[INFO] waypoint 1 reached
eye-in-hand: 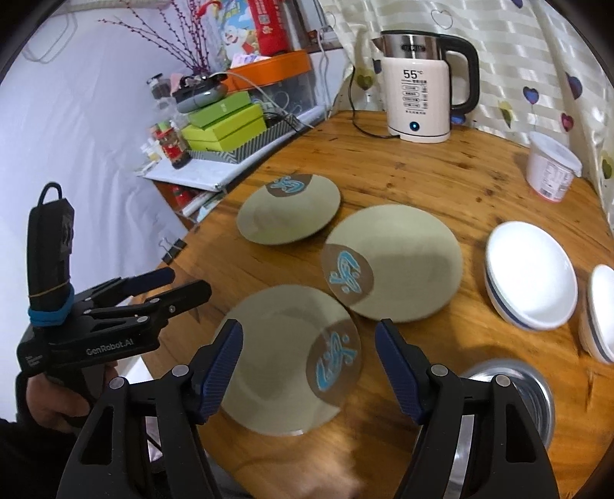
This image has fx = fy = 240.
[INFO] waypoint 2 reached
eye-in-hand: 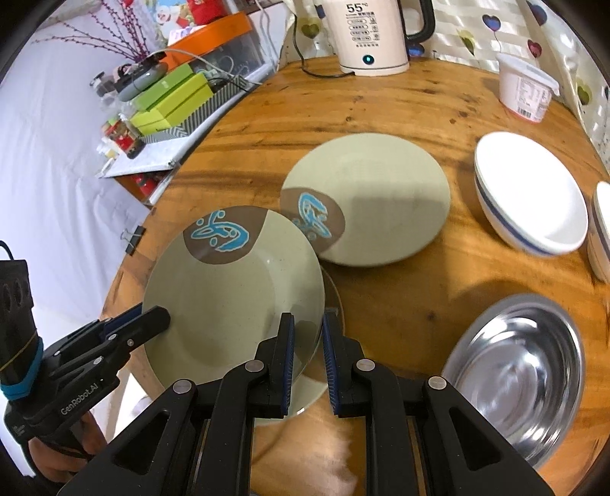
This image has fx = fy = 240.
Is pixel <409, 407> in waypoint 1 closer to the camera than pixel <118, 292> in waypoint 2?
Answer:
Yes
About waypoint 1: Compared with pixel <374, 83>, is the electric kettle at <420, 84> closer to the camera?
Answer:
Yes
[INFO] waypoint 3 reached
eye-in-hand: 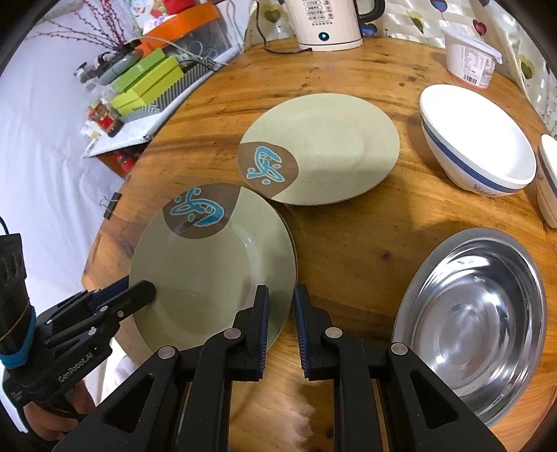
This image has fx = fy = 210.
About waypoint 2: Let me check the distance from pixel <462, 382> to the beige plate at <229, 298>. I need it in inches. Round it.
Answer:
Roughly 7 in
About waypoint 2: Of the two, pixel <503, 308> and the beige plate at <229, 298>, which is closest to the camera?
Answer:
Pixel <503, 308>
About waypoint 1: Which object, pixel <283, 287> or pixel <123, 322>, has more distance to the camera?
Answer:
Pixel <283, 287>
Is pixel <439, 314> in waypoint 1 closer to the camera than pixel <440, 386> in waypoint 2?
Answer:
No
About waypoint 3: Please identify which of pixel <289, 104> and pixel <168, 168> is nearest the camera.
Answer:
Pixel <289, 104>
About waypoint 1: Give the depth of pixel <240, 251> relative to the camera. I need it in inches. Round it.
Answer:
Roughly 13 in
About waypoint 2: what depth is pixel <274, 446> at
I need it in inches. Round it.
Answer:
Roughly 5 in
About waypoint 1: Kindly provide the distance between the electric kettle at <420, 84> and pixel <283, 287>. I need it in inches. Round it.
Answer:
Roughly 16 in
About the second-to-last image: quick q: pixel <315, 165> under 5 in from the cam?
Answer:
No
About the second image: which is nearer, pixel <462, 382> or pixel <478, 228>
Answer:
Pixel <462, 382>
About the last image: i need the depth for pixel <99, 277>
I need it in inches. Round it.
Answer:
Roughly 9 in
